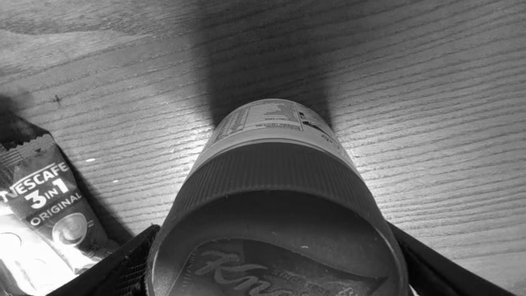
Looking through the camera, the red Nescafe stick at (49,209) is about 5.4 inches away.
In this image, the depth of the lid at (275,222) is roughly 2.8 inches.
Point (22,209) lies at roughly 5.2 inches from the camera.
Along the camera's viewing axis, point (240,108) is 5.0 inches out.
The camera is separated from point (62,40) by 5.0 inches.
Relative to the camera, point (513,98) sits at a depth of 5.1 inches.
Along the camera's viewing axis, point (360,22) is 4.7 inches out.
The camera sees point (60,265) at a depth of 5.7 inches.
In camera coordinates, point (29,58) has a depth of 5.1 inches.
